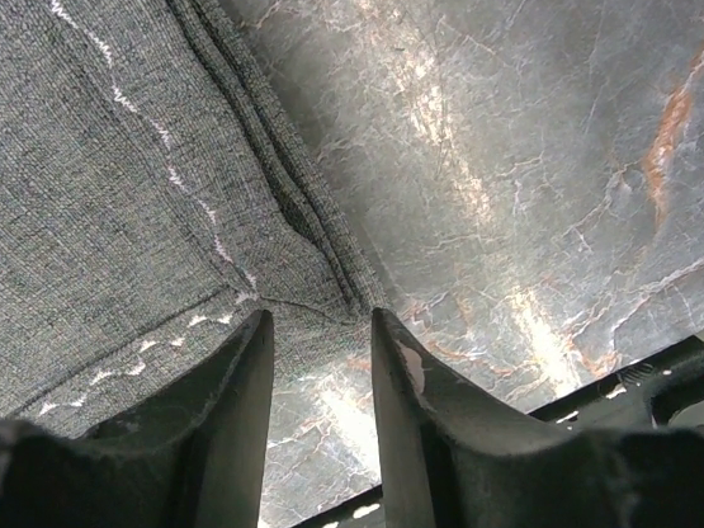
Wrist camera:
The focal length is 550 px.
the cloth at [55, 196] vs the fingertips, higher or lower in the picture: Higher.
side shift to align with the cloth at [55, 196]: Left 0.069 m.
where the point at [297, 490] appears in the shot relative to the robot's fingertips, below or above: Below.
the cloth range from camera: 0.143 m.
